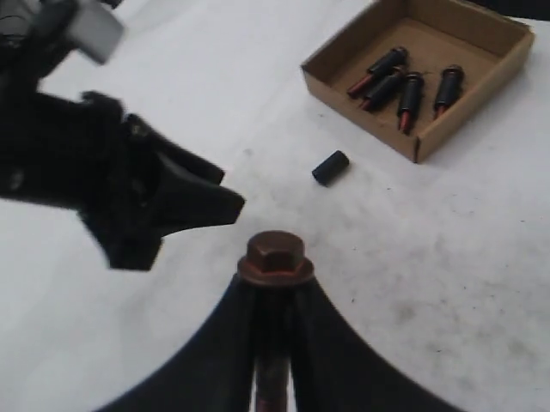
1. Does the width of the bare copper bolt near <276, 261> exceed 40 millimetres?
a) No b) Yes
a)
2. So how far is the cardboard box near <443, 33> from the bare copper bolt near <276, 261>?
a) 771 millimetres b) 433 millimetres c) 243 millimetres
b)
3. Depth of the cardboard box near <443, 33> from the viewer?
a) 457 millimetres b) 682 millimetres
a)
